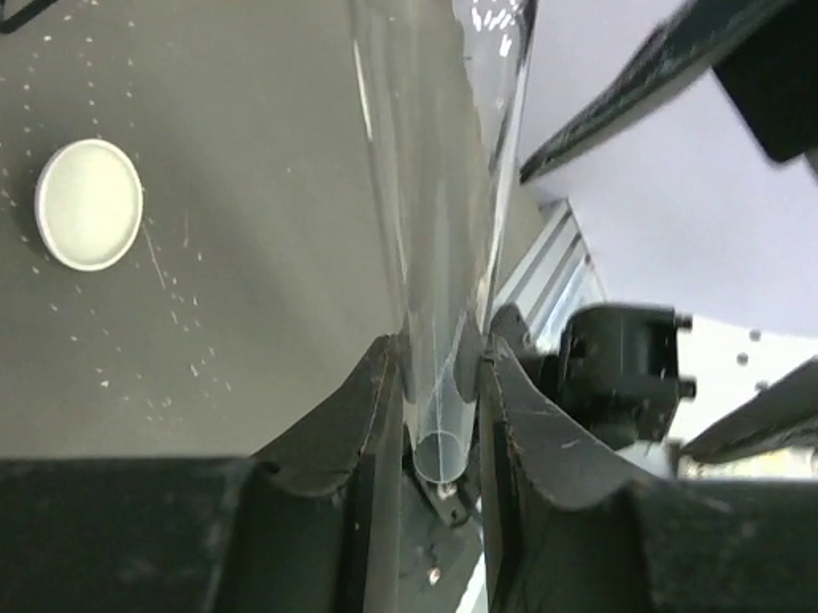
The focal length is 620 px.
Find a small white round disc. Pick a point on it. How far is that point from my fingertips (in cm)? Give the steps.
Where the fingertips would meet: at (442, 352), depth ~ 14.9 cm
Small white round disc: at (89, 200), depth ~ 24.8 cm
Ahead = object depth - fingertip depth = 24.8 - 14.9 = 9.9 cm
Right of the fingertips ~ -14.1 cm
Down from the fingertips ~ -4.8 cm
Straight-line distance = sqrt(ahead**2 + right**2 + down**2) = sqrt(9.9**2 + (-14.1)**2 + (-4.8)**2) = 17.9 cm
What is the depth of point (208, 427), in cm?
28.7
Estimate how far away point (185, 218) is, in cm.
30.0
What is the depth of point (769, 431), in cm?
15.7
